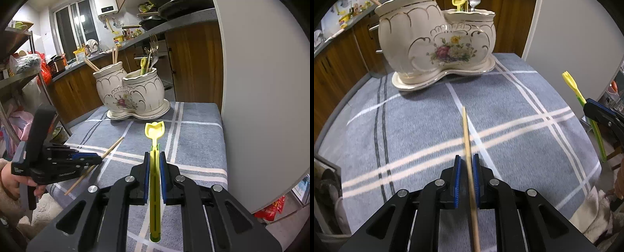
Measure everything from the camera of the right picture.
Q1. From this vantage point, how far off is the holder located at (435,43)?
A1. Around 0.122 m.

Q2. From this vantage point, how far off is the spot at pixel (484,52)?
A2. Around 0.155 m.

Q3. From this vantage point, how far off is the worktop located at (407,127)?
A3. Around 0.148 m.

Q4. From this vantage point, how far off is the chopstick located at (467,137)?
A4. Around 0.143 m.

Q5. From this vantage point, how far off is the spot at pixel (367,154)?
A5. Around 0.120 m.

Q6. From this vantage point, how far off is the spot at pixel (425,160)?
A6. Around 0.127 m.

